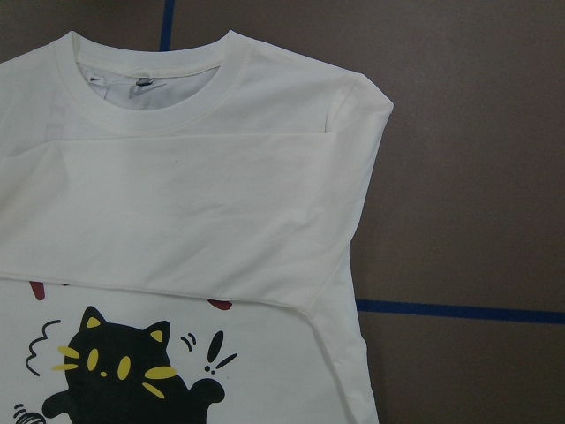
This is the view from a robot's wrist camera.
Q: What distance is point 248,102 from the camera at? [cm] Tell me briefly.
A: Looks like 39.0 cm.
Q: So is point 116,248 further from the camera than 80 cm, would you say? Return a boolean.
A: false
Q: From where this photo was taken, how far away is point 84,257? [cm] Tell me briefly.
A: About 37.8 cm.
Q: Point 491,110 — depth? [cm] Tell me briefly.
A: Roughly 37.0 cm.
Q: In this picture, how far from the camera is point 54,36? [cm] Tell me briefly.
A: Its depth is about 41.9 cm.
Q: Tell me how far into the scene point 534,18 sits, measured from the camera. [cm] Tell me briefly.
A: Close to 38.0 cm.
